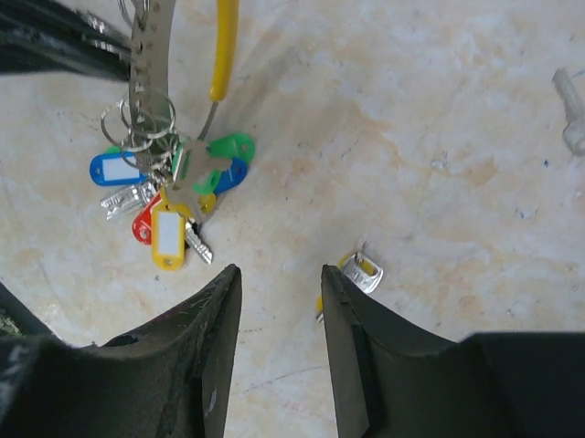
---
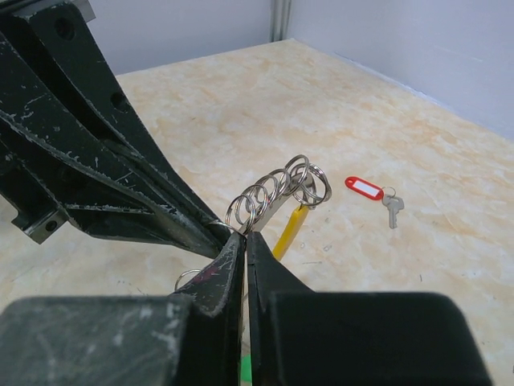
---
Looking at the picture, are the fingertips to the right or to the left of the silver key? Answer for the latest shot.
left
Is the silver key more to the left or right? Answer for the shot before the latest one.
left
